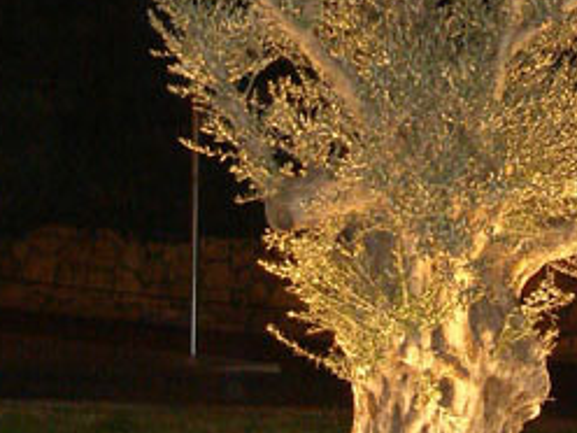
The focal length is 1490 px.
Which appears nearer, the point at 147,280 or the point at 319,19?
the point at 319,19

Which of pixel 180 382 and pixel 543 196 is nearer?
pixel 543 196

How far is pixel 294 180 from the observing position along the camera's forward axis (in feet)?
28.0

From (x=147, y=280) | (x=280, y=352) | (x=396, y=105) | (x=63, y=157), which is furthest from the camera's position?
(x=63, y=157)

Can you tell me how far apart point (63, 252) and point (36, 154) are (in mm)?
4270

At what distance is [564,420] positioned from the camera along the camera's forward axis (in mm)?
13775

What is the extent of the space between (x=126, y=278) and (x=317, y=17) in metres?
18.4

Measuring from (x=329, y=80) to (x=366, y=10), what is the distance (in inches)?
37.4

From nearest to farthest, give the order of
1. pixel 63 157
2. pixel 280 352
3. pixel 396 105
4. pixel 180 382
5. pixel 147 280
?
pixel 396 105, pixel 180 382, pixel 280 352, pixel 147 280, pixel 63 157

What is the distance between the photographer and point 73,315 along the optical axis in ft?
87.0

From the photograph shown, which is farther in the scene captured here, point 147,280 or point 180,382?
point 147,280

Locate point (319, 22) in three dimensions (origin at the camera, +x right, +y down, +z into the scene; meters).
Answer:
(0.18, -1.13, 8.60)

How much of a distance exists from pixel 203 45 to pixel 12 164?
2354 cm

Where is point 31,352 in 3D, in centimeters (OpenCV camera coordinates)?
(-323, 171, 1936)

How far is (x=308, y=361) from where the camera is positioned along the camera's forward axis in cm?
1931

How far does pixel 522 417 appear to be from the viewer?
907 cm

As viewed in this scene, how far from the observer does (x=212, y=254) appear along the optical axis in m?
24.9

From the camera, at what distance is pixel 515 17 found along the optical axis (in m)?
8.02

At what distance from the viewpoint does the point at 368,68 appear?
27.3 ft

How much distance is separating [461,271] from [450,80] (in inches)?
44.5

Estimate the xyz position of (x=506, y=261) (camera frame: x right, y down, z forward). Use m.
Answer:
(1.28, 0.27, 8.70)

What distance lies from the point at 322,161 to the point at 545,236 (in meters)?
1.37

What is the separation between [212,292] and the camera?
977 inches
